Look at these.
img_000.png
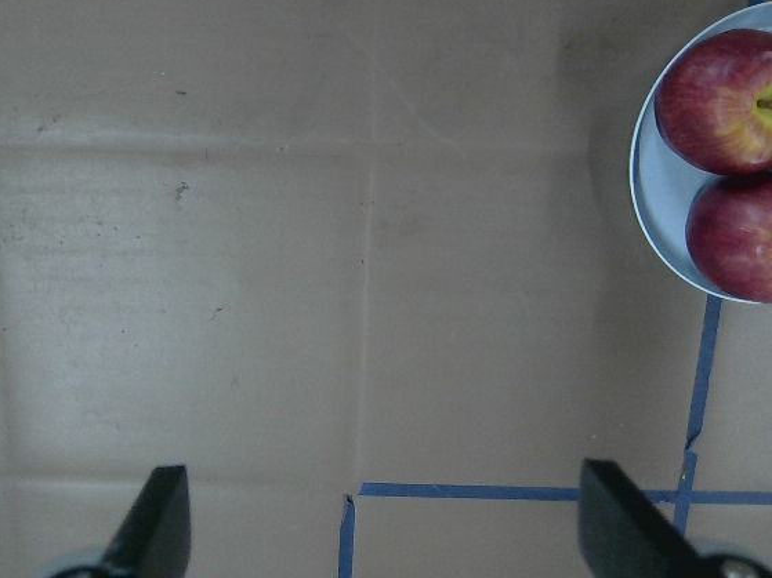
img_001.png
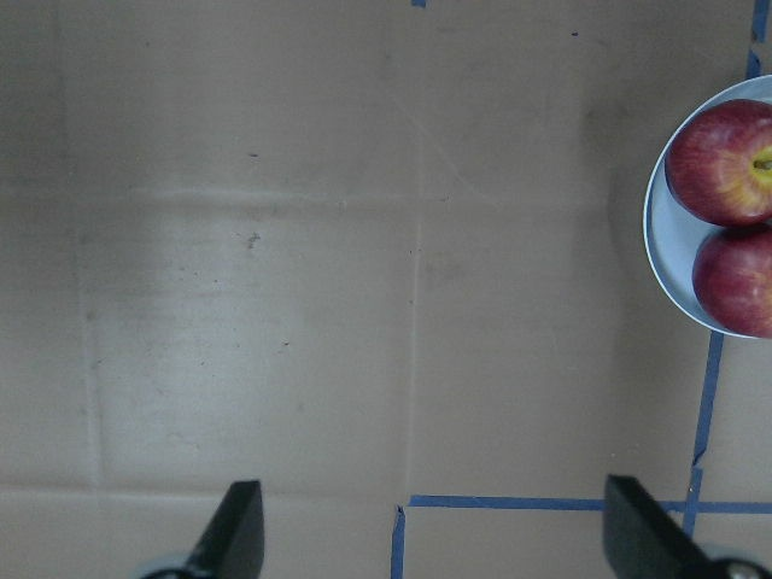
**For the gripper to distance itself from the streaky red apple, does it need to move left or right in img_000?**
left

